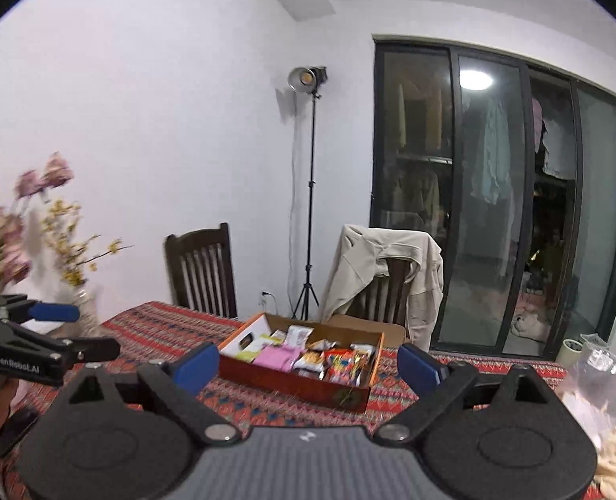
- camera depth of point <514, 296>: 176.9 centimeters
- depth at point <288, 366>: 57.3 centimeters
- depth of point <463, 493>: 3.1 centimeters
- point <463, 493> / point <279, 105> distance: 198.6 centimeters
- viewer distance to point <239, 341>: 65.4 centimeters
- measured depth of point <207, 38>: 103.4 centimeters
